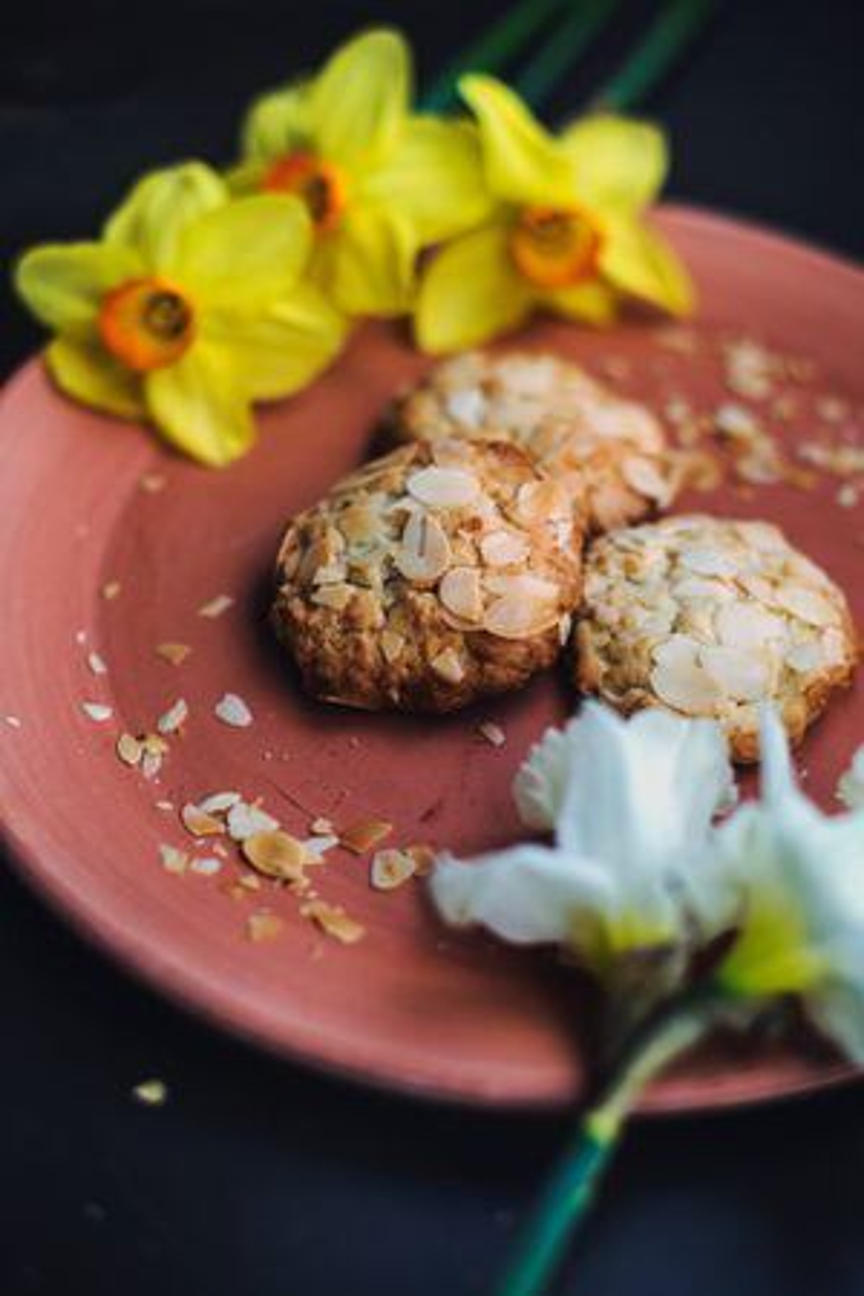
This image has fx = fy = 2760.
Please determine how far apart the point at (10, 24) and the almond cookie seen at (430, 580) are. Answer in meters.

About 0.278 m.

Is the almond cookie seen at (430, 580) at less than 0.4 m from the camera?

No.

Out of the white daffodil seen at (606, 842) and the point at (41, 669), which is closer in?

The white daffodil seen at (606, 842).

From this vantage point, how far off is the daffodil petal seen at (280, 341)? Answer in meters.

About 0.650 m.

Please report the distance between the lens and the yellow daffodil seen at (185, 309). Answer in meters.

About 0.638 m.

